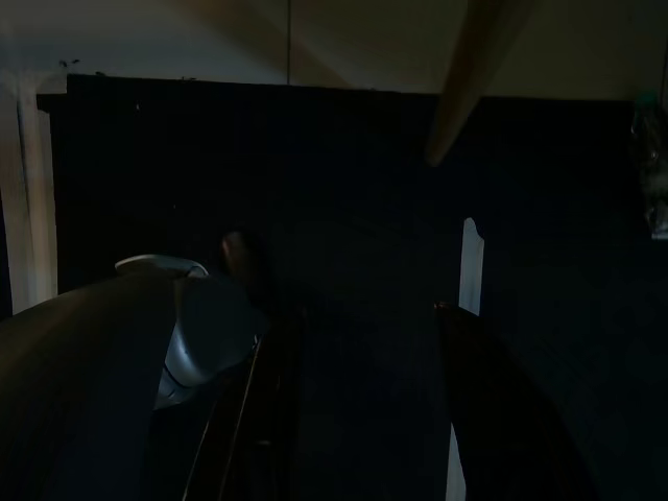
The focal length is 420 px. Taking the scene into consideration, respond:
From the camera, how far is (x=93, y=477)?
0.130m

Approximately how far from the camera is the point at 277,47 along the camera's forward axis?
1.960 feet

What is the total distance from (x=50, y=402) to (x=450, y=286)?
551 millimetres

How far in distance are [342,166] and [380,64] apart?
15.2cm

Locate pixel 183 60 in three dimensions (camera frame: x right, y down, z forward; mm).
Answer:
(-216, -267, 599)

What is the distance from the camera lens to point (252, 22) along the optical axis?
0.595 meters

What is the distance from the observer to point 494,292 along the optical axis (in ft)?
2.011

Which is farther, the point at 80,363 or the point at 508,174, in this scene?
the point at 508,174

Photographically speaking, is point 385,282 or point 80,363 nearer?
point 80,363

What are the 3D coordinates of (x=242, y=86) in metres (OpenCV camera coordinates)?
(-0.131, -0.230, 0.602)

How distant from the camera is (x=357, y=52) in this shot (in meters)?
0.592

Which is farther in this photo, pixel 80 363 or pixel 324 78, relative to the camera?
pixel 324 78

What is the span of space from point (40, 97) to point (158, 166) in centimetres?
19.3

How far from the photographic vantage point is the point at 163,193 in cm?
61.7

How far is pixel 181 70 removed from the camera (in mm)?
601

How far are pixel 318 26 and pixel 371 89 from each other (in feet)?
0.380

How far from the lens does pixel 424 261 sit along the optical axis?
61.2 centimetres

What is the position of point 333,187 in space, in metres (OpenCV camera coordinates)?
(0.000, -0.085, 0.607)

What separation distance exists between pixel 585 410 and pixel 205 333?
0.610 meters

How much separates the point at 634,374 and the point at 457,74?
543 mm

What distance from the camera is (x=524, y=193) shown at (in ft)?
1.954
